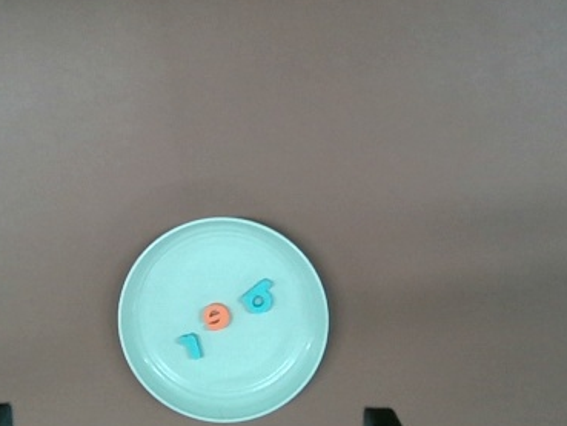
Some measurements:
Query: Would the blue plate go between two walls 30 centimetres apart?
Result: Yep
